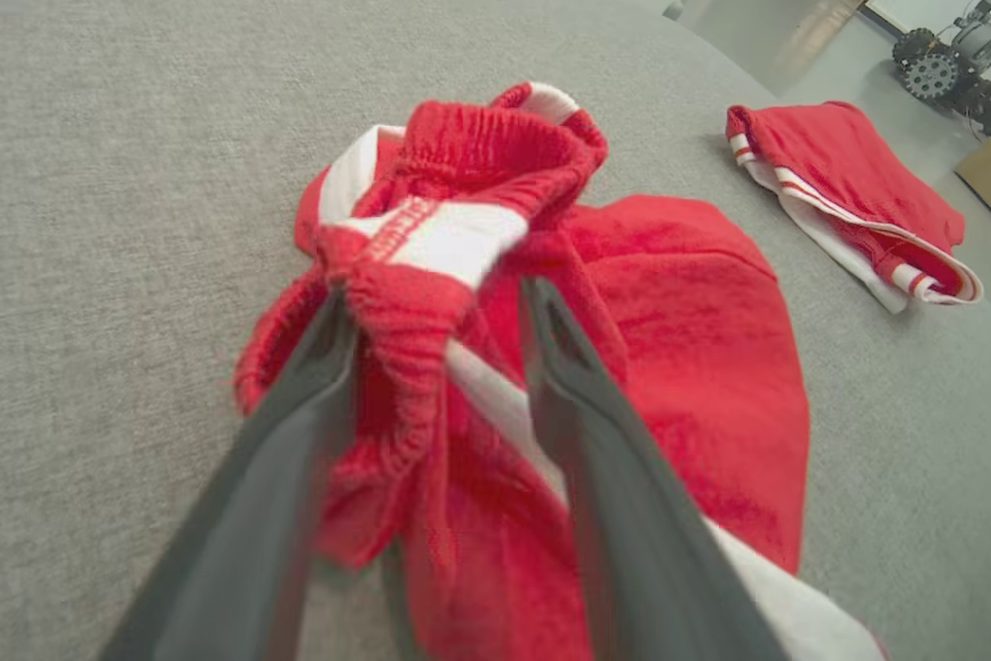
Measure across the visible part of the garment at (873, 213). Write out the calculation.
True span ~ 14.9 cm
Endpoints: (771, 109), (962, 303)
Apparent span = sqrt((962 - 771)**2 + (303 - 109)**2) = 272 px
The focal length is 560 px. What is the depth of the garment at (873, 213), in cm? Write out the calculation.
Distance = focal length * true span / apparent span = 560 * 14.9 / 272 = 30.7 cm
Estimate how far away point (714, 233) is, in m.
0.164
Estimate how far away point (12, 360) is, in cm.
12.3
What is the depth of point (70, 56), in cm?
18.8
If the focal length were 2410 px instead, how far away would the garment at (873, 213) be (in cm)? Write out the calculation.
Distance = focal length * true span / apparent span = 2410 * 14.9 / 272 = 132.0 cm
